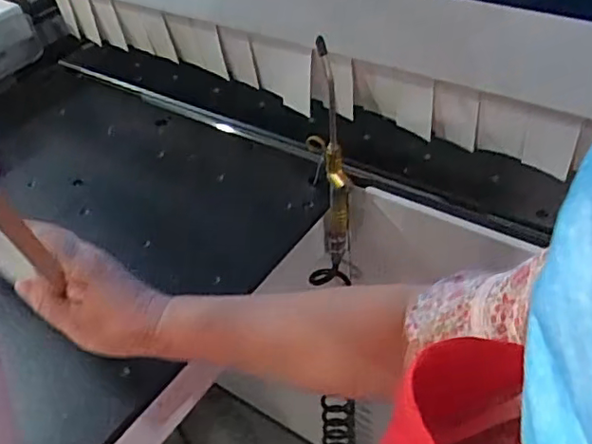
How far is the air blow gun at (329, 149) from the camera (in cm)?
65.0
